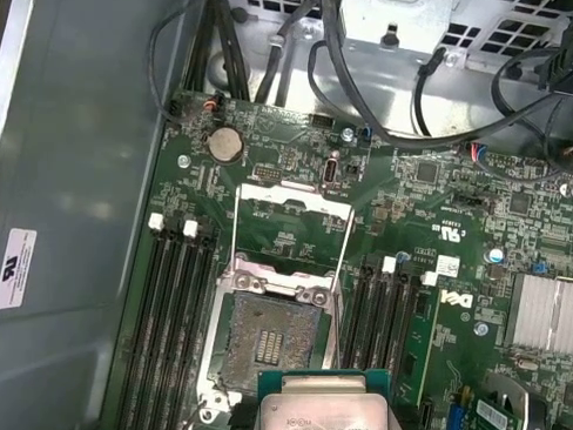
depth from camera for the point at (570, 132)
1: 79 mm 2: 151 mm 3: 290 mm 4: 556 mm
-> 3
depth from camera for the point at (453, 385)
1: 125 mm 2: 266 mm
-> 2
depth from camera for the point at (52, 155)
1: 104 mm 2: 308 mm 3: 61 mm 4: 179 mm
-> 4
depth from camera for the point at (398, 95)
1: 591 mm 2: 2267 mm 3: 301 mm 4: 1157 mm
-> 3
